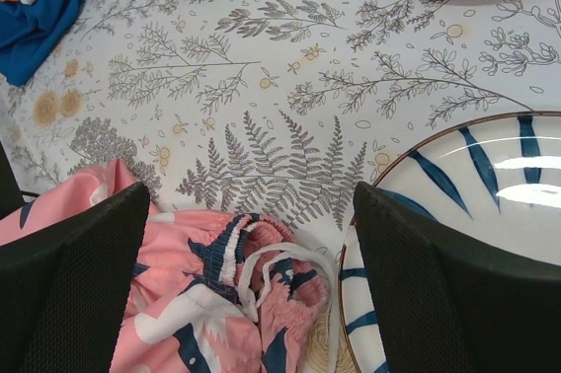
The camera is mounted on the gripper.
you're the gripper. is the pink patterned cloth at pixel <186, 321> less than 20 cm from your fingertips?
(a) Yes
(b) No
(a)

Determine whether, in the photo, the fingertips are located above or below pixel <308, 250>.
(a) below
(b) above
(b)

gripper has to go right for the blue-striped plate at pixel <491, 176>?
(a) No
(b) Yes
(b)

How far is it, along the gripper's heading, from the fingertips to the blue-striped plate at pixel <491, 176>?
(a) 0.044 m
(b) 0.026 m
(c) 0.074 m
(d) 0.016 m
(a)

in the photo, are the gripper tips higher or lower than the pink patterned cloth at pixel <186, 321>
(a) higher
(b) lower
(a)

